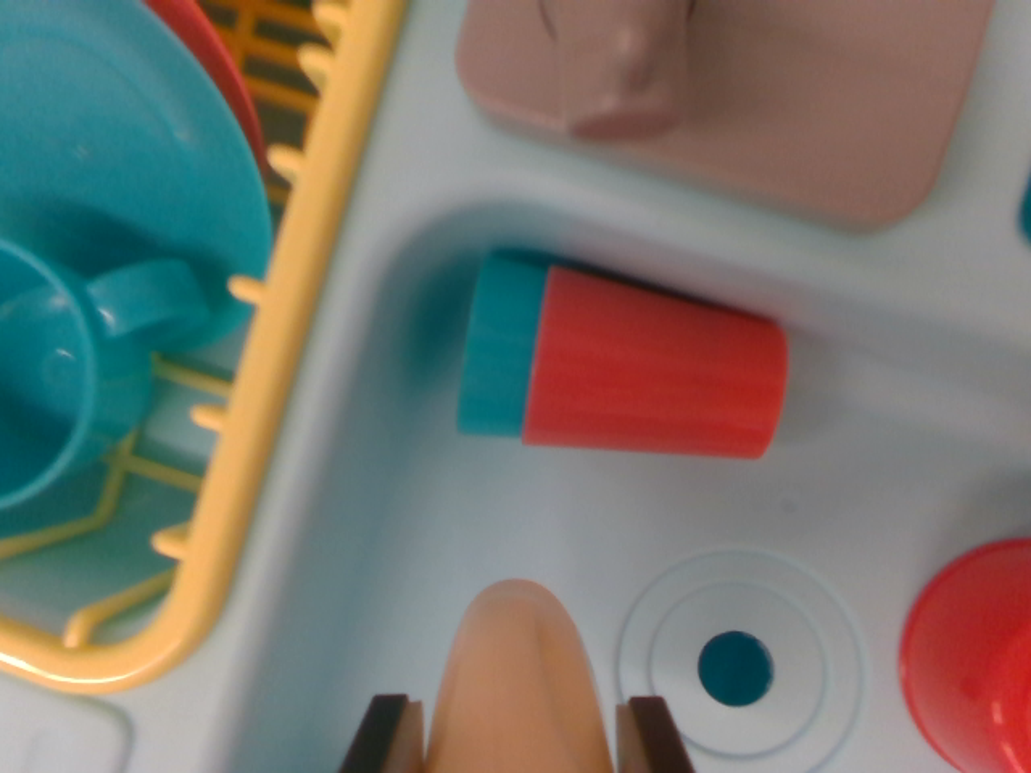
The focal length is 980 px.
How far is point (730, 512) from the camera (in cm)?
24.1
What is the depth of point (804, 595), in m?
0.239
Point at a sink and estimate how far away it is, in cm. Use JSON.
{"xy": [371, 532], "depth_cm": 23.5}
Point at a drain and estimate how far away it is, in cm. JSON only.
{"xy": [738, 667], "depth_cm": 24.1}
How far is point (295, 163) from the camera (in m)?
0.183
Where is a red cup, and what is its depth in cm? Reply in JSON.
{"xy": [975, 661], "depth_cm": 20.6}
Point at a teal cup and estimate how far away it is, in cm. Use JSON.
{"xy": [65, 379], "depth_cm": 24.7}
